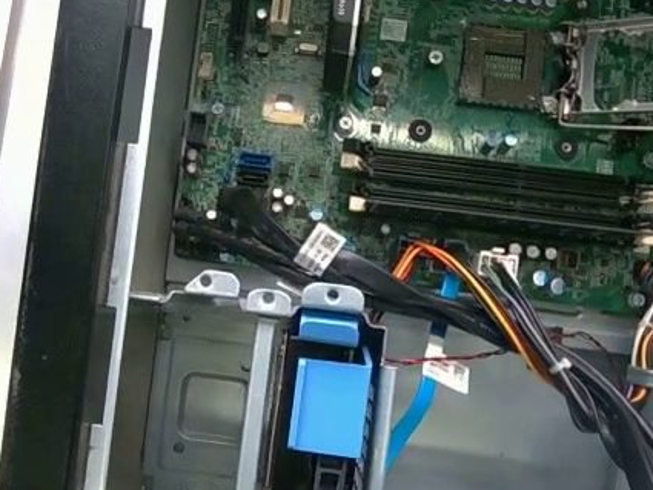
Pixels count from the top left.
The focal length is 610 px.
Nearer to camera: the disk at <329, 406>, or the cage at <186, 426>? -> the disk
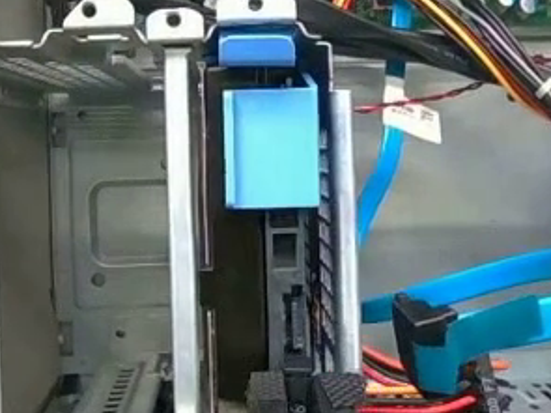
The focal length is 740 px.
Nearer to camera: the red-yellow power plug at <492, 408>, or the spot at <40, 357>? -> the red-yellow power plug at <492, 408>
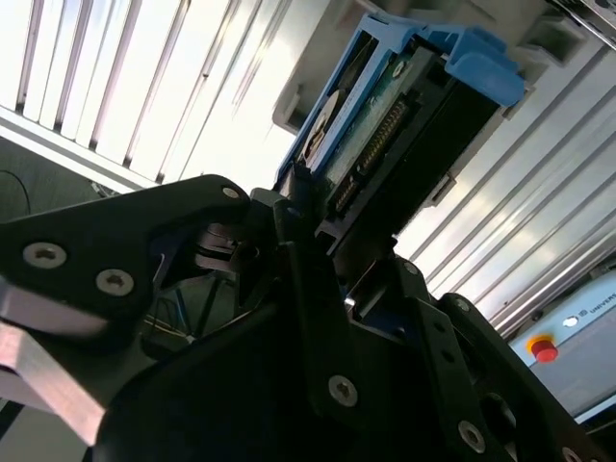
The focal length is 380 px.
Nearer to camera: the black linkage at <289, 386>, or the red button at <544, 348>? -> the black linkage
